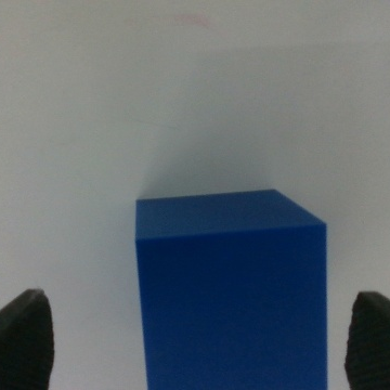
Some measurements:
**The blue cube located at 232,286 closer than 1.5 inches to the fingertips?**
Yep.

